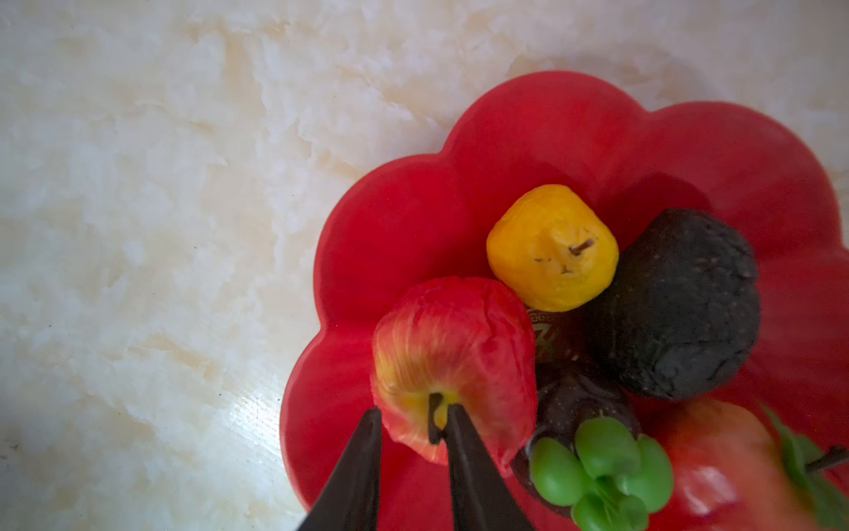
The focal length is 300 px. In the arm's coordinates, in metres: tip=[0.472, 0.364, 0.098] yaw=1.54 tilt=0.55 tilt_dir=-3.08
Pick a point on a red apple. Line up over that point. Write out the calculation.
Red apple: at (455, 349)
Going straight down, the gripper lands at: (416, 412)
Offset right in the image ≈ 0.013 m
Offset up in the image ≈ 0.021 m
Image right, in the arm's axes = (cos(yaw), sin(yaw)) = (cos(1.54), sin(1.54)) = (0.031, 1.000)
Image up, in the arm's axes = (-sin(yaw), cos(yaw)) = (-1.000, 0.031)
Move = offset right * image right + offset up * image up = 0.013 * (0.031, 1.000) + 0.021 * (-1.000, 0.031) = (-0.021, 0.014) m
Goal = tip + move = (0.472, 0.364) + (-0.021, 0.014) = (0.451, 0.378) m
Length of the move = sqrt((-0.021)^2 + 0.014^2) = 0.025 m
Lined up before the move (within 0.02 m)? 0.025 >= 0.02, so no
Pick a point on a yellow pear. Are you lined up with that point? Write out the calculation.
Yellow pear: at (550, 248)
Going straight down, the gripper lands at: (416, 412)
Offset right in the image ≈ 0.053 m
Offset up in the image ≈ 0.057 m
Image right, in the arm's axes = (cos(yaw), sin(yaw)) = (cos(1.54), sin(1.54)) = (0.031, 1.000)
Image up, in the arm's axes = (-sin(yaw), cos(yaw)) = (-1.000, 0.031)
Move = offset right * image right + offset up * image up = 0.053 * (0.031, 1.000) + 0.057 * (-1.000, 0.031) = (-0.055, 0.055) m
Goal = tip + move = (0.472, 0.364) + (-0.055, 0.055) = (0.417, 0.419) m
Length of the move = sqrt((-0.055)^2 + 0.055^2) = 0.078 m
Lined up (within 0.02 m)? 0.078 >= 0.02, so no
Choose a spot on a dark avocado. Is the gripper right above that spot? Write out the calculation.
Dark avocado: at (674, 304)
Going straight down, the gripper lands at: (416, 412)
Offset right in the image ≈ 0.100 m
Offset up in the image ≈ 0.036 m
Image right, in the arm's axes = (cos(yaw), sin(yaw)) = (cos(1.54), sin(1.54)) = (0.031, 1.000)
Image up, in the arm's axes = (-sin(yaw), cos(yaw)) = (-1.000, 0.031)
Move = offset right * image right + offset up * image up = 0.100 * (0.031, 1.000) + 0.036 * (-1.000, 0.031) = (-0.033, 0.101) m
Goal = tip + move = (0.472, 0.364) + (-0.033, 0.101) = (0.439, 0.465) m
Length of the move = sqrt((-0.033)^2 + 0.101^2) = 0.106 m
Lined up (within 0.02 m)? 0.106 >= 0.02, so no
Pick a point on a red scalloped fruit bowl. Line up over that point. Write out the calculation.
Red scalloped fruit bowl: at (550, 115)
Going straight down, the gripper lands at: (416, 412)
Offset right in the image ≈ 0.057 m
Offset up in the image ≈ 0.111 m
Image right, in the arm's axes = (cos(yaw), sin(yaw)) = (cos(1.54), sin(1.54)) = (0.031, 1.000)
Image up, in the arm's axes = (-sin(yaw), cos(yaw)) = (-1.000, 0.031)
Move = offset right * image right + offset up * image up = 0.057 * (0.031, 1.000) + 0.111 * (-1.000, 0.031) = (-0.109, 0.060) m
Goal = tip + move = (0.472, 0.364) + (-0.109, 0.060) = (0.363, 0.424) m
Length of the move = sqrt((-0.109)^2 + 0.060^2) = 0.124 m
Lined up before the move (within 0.02 m)? 0.124 >= 0.02, so no
